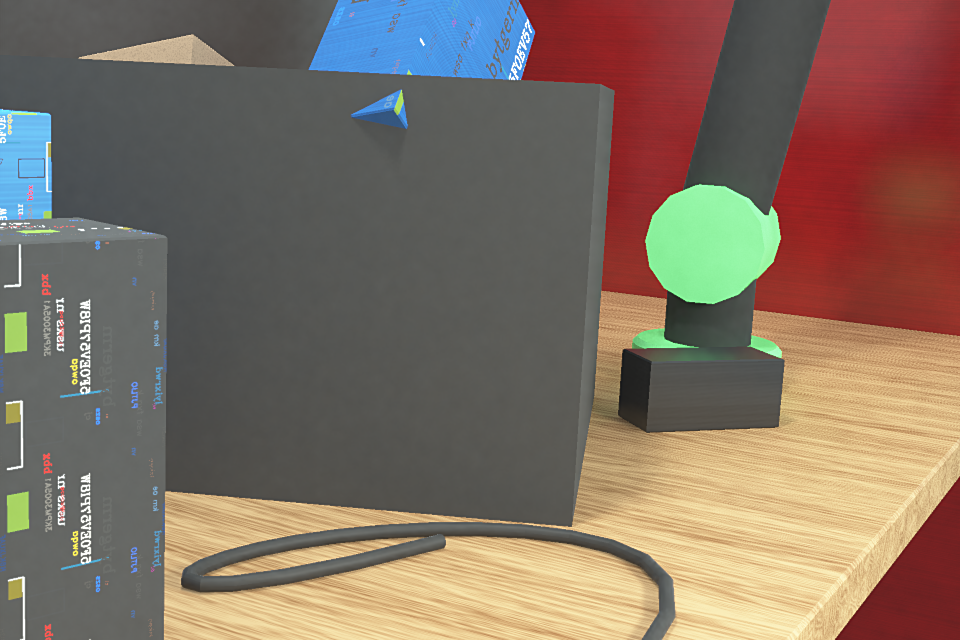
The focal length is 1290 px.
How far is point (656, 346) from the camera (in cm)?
96.4
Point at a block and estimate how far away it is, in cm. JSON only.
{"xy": [700, 388], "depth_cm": 85.1}
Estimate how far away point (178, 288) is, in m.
0.656
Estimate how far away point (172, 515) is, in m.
0.638
